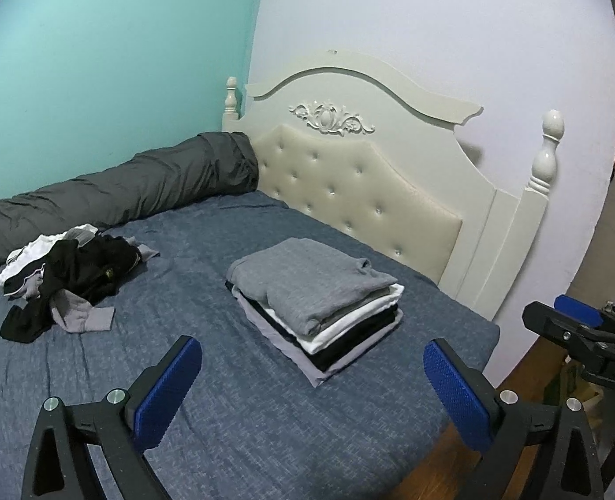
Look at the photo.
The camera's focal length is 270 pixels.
Question: Is it the case that the point at (320, 74) is closer to the camera than the point at (96, 386)? True or false?
Answer: False.

Question: What distance separates the point at (252, 311) from the camera in meters?
Answer: 0.548

Question: How far does the camera sit from the point at (284, 62) in meters?
Answer: 0.886

Question: What distance is the point at (516, 130) from the camera at in meters?
Answer: 0.489

Question: For my depth test, please say which of the point at (173, 455) and the point at (250, 386) is the farther object.
Answer: point at (250, 386)

